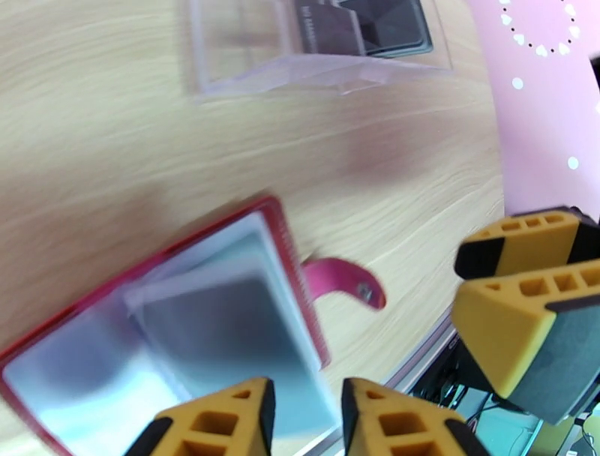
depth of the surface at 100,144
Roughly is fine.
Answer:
About 9 cm.
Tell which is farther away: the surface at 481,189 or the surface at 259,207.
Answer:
The surface at 481,189.
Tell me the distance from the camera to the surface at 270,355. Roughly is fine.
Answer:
About 14 cm.
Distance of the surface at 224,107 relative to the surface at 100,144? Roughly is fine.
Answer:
About 6 cm.
